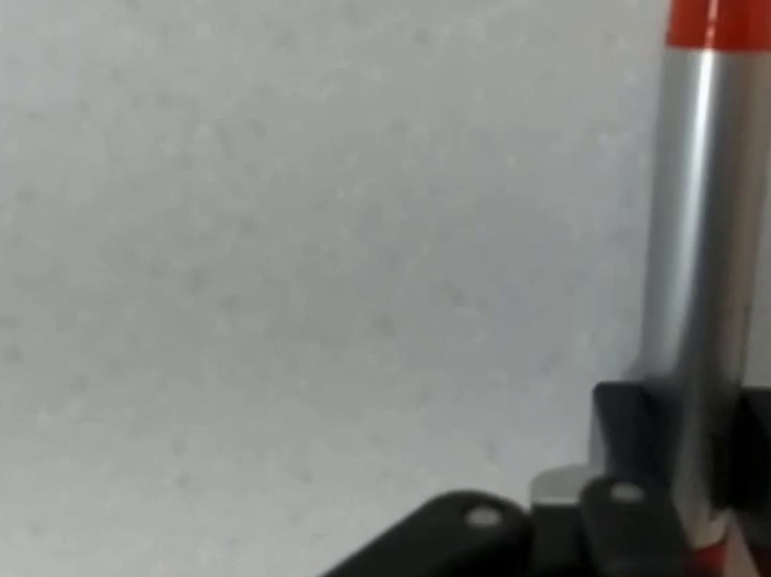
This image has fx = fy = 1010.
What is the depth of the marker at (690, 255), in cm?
15.8
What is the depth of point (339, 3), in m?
0.15
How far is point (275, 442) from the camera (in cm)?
17.9
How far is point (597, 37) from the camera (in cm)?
15.3
